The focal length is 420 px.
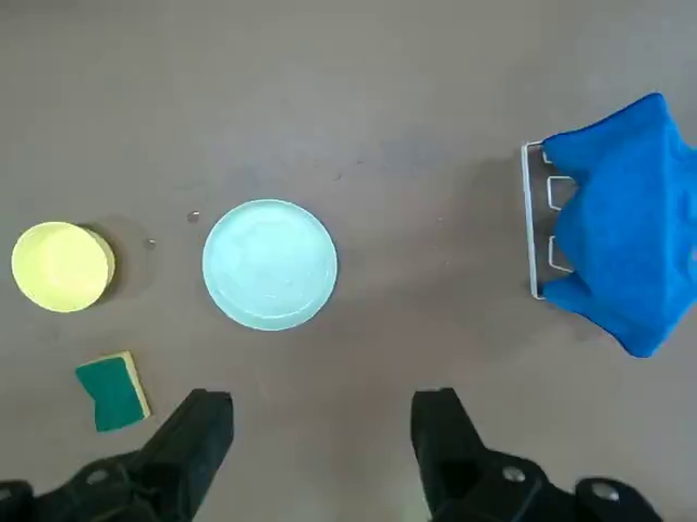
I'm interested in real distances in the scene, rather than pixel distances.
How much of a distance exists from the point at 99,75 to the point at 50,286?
29.0 centimetres

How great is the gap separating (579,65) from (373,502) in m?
0.725

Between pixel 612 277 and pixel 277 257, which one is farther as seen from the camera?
pixel 277 257

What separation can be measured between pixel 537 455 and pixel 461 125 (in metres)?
0.533

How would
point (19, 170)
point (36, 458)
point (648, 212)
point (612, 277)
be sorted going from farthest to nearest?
point (36, 458) > point (19, 170) > point (612, 277) > point (648, 212)

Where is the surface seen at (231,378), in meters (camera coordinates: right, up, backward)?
(-0.180, -0.170, -0.627)

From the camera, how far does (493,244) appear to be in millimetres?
613

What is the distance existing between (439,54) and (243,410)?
1.910ft

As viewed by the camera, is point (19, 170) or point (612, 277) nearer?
point (612, 277)

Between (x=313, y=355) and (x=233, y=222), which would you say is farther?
(x=313, y=355)

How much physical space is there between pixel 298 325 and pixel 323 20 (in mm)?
418

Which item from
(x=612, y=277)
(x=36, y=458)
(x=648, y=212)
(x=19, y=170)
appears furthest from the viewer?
(x=36, y=458)

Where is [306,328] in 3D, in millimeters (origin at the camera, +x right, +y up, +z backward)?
(-67, -93, -620)

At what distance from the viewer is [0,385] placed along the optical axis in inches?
24.00

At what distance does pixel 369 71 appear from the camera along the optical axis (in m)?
0.561

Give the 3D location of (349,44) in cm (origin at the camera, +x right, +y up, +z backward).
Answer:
(-0.4, 29.3, -55.4)

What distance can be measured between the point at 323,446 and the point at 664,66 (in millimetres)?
740

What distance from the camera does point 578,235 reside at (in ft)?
1.560

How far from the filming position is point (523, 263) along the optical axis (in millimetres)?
621

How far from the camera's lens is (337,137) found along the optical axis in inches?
22.61

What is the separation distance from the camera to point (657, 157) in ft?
1.346

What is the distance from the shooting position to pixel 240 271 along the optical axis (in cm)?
59.5

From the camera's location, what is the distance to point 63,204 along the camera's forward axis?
57.0 cm
